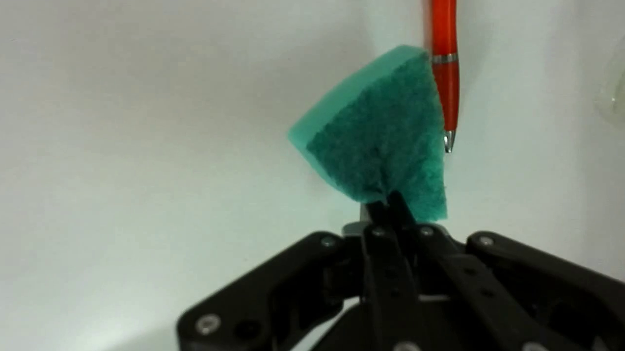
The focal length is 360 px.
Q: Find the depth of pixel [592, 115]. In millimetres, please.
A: 225 millimeters
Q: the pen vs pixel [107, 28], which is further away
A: The pen
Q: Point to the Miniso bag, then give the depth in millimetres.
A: Can't see any Miniso bag
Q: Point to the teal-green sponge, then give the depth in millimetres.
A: [391, 131], 145 millimeters
